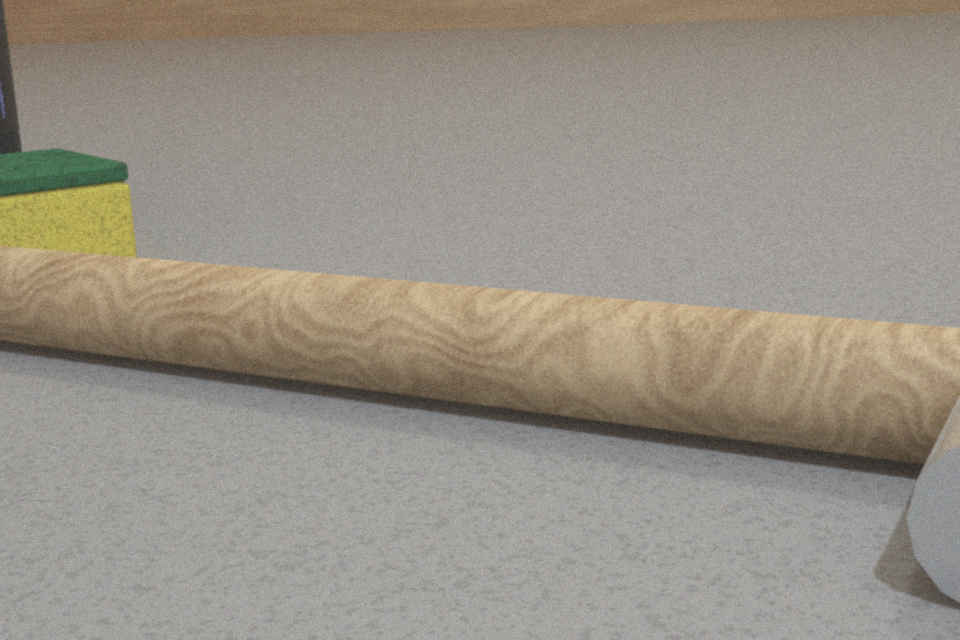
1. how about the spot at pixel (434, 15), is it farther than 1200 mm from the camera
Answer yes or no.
Yes.
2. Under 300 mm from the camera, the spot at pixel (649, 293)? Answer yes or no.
No.
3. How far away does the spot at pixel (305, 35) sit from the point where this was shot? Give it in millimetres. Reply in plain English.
About 2664 mm from the camera.
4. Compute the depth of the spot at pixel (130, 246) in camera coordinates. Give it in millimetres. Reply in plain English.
Approximately 422 mm.
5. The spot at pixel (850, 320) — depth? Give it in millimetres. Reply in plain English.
Around 232 mm.
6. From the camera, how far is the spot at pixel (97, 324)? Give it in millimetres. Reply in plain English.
It's 304 mm away.
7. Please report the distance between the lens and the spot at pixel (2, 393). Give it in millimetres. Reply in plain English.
Estimated at 293 mm.
